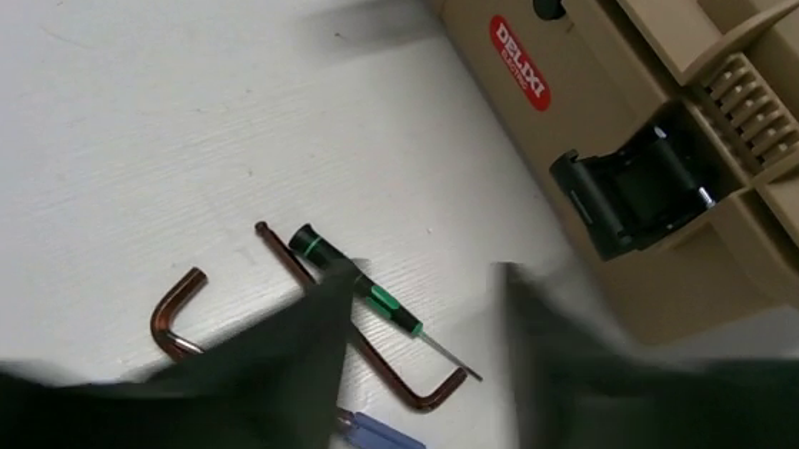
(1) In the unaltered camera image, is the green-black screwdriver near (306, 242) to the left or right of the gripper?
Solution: Left.
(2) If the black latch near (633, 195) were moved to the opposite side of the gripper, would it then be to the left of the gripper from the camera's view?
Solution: Yes.
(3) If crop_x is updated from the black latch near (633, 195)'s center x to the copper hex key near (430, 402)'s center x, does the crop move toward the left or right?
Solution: Left.
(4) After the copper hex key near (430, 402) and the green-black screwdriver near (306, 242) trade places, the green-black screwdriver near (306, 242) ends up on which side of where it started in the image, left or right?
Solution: Right.
